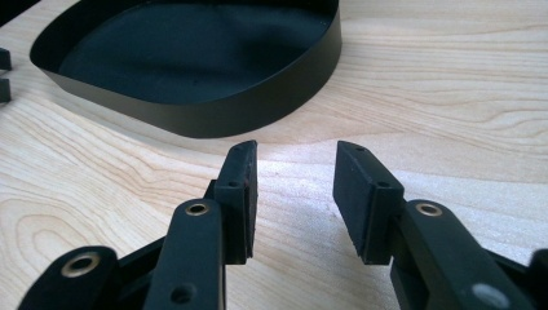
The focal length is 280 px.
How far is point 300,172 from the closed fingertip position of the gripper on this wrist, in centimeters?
2.8

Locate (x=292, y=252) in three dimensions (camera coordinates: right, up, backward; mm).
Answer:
(8, -41, -119)

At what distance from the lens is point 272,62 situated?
0.643 ft

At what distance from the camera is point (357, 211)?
8.2 cm

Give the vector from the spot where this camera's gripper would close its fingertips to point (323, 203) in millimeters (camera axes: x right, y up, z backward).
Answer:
(14, -16, -15)

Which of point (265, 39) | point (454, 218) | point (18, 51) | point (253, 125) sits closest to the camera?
point (454, 218)

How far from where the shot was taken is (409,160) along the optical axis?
0.422 ft

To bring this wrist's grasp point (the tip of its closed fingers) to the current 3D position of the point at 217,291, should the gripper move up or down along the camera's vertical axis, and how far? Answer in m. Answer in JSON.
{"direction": "down", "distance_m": 0.017}

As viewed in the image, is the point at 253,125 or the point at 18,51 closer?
the point at 253,125

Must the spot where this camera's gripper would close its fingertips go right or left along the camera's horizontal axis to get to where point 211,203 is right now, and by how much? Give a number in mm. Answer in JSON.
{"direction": "left", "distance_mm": 25}

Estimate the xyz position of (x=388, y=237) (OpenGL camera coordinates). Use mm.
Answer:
(31, -22, -75)

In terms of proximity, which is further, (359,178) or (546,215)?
(546,215)

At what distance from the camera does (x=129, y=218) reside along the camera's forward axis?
15.1 centimetres

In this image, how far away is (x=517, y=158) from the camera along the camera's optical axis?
0.12 m

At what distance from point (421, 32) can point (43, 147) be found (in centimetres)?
28.0

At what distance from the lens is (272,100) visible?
0.15 metres

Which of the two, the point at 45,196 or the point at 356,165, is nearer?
the point at 356,165

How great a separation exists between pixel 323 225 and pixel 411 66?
10.8 centimetres

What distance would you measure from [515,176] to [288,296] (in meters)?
0.10

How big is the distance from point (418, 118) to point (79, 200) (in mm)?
197

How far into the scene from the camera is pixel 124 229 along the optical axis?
0.15 metres

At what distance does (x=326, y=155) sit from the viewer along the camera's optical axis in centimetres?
14.2

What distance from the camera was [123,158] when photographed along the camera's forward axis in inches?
7.10

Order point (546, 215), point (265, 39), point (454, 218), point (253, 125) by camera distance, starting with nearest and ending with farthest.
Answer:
point (454, 218), point (546, 215), point (253, 125), point (265, 39)

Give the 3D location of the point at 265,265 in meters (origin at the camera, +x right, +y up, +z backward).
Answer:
(-0.003, -0.047, -0.118)

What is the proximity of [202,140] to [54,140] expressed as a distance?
0.13 m

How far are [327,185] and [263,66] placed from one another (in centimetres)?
10.4
